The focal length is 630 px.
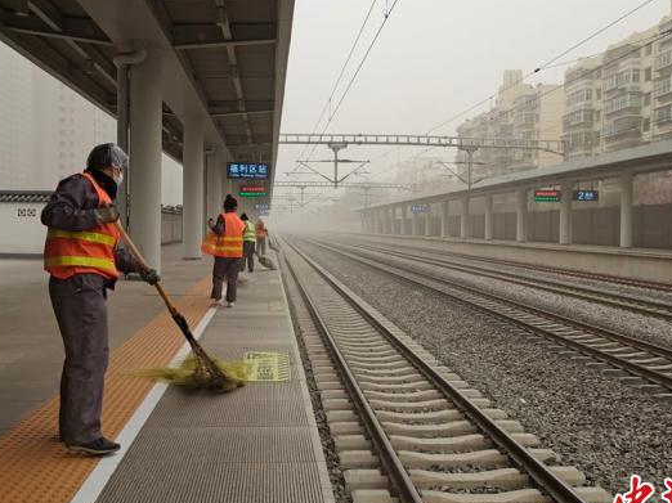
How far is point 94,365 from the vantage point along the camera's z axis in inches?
156

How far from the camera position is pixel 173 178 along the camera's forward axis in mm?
55029

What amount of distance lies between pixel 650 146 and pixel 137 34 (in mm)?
21583

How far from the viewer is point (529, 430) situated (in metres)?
5.35

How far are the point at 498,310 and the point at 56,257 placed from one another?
33.4 ft

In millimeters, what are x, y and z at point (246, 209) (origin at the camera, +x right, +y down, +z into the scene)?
(-7762, -3694, 54305)

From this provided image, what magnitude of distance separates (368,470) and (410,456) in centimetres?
43

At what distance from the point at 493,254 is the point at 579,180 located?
6.61 meters

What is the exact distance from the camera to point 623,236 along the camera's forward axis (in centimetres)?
3318

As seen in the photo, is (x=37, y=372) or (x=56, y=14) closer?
(x=37, y=372)

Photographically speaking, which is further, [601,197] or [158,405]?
[601,197]

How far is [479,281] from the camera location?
19918mm

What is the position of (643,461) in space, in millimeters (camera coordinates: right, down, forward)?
(2248, 1535, 4692)

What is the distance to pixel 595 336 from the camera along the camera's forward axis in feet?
31.9

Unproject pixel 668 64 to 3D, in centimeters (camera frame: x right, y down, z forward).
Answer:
(2295, -1289, 4337)

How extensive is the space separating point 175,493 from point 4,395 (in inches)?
106

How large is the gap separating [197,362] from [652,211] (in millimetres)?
35973

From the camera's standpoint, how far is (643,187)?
45.7m

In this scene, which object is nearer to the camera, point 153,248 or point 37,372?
point 37,372

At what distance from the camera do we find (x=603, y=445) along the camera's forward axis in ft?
16.4

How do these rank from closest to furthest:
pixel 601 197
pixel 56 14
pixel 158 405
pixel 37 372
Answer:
pixel 158 405, pixel 37 372, pixel 56 14, pixel 601 197

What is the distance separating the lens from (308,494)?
3.55 meters

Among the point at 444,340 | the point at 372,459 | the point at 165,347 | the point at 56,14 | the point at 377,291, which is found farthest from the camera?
the point at 377,291
